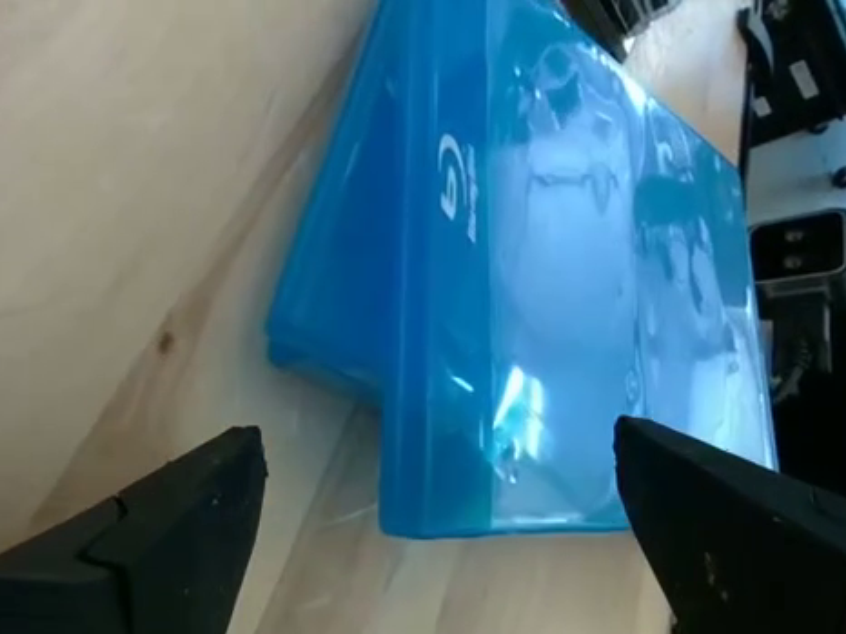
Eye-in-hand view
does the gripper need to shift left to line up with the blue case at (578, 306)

No.

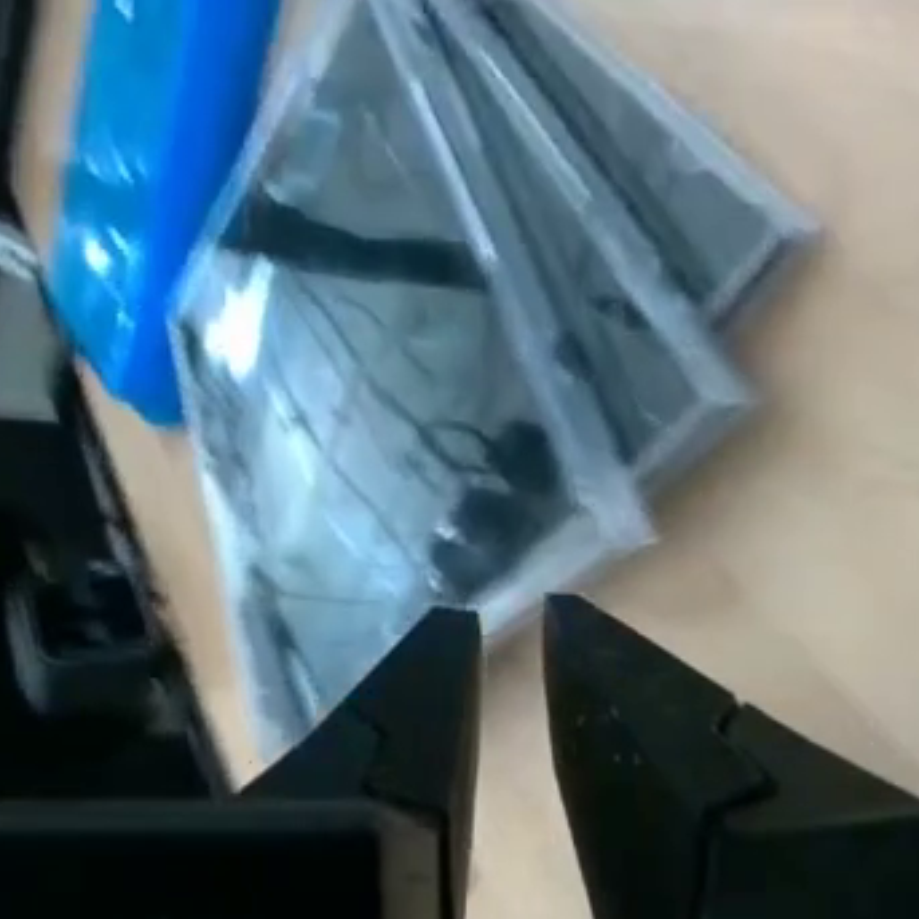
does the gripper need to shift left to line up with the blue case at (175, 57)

Yes.

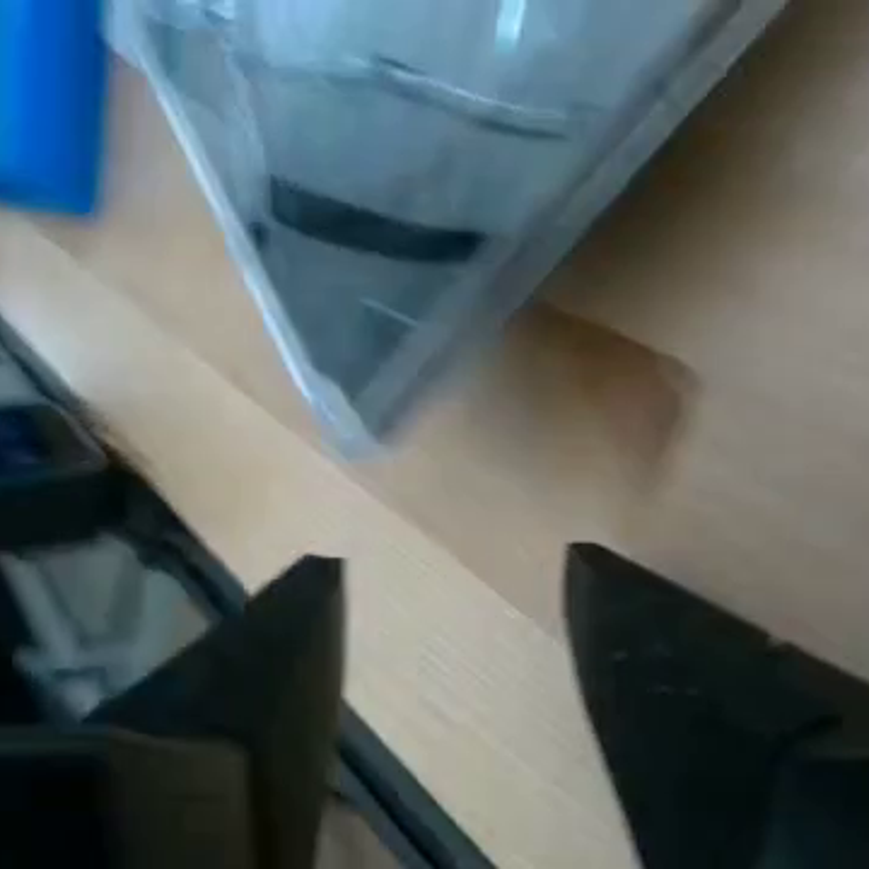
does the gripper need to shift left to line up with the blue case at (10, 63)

Yes.

